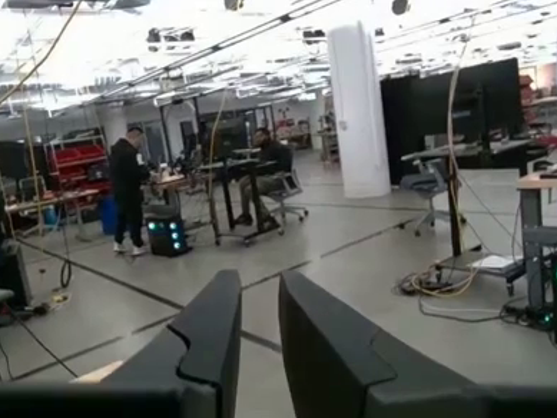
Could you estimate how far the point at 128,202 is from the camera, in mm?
5391 mm.
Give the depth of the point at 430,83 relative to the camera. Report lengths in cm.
368.5 cm.
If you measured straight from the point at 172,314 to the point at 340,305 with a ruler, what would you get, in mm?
Around 3795 mm, point to point.
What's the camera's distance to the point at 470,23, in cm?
Looks like 563.6 cm.
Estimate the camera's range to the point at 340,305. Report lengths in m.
It's 0.087 m away.
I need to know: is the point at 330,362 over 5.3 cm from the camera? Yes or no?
Yes
